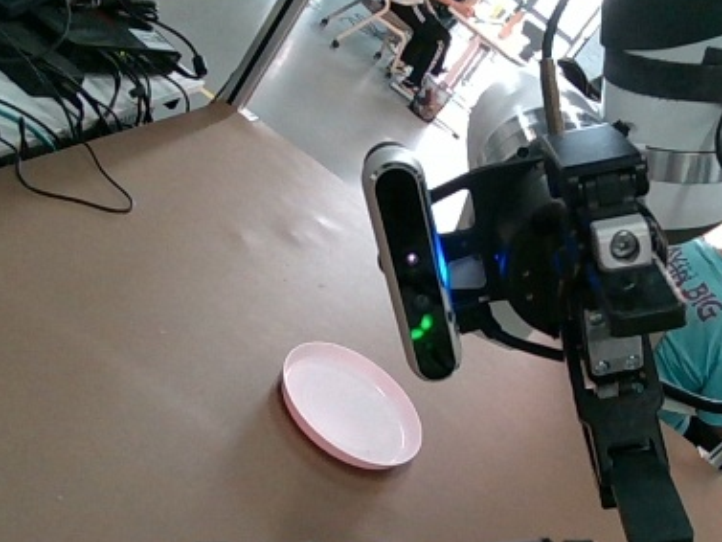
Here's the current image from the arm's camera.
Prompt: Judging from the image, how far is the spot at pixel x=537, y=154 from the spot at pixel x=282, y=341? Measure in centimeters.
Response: 59.5 cm

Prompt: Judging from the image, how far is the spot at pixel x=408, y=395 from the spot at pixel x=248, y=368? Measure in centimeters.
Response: 23.9 cm

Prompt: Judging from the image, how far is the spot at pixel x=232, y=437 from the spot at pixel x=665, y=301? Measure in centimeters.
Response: 52.7 cm

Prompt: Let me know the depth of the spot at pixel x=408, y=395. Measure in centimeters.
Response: 96.6 cm

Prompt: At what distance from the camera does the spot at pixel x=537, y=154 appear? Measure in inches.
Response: 13.9 in

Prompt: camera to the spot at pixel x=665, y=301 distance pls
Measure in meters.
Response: 0.285 m

